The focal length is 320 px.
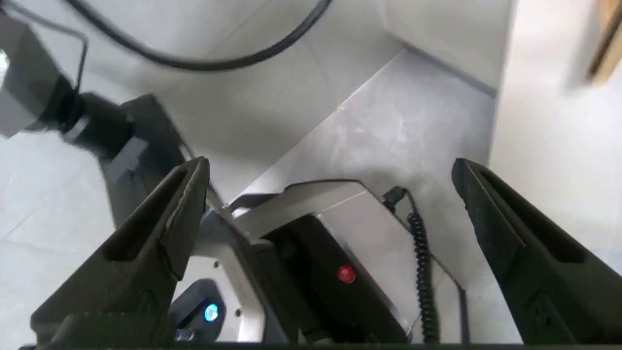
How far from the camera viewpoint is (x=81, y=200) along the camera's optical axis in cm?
70.6

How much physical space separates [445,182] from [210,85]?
22.89 inches

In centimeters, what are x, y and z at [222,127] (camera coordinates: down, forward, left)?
(-12.2, 80.2, 22.5)

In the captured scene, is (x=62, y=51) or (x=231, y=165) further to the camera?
(x=231, y=165)

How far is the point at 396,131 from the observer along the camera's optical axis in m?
0.850

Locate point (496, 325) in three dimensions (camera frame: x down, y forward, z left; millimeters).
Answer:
(286, 614, -354)

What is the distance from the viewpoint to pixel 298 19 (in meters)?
0.706

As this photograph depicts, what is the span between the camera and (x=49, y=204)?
67.6cm

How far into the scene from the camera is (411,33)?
0.722 metres

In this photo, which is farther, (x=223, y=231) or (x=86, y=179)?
(x=86, y=179)

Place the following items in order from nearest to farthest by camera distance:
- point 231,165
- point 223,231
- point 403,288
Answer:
point 223,231, point 403,288, point 231,165

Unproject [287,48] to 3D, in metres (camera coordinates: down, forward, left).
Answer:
(-0.300, 0.745, 0.058)

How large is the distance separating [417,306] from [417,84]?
1.824 feet

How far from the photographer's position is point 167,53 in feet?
2.029

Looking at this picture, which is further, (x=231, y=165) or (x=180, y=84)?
(x=231, y=165)

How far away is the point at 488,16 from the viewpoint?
0.501 m

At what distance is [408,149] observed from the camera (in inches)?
32.19

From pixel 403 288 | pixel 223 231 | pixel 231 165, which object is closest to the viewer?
pixel 223 231

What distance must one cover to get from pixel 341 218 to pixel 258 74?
38.4 cm

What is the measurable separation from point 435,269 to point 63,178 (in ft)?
2.632

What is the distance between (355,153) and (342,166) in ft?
0.169

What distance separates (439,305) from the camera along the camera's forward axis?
642 millimetres

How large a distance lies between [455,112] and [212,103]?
0.586 meters
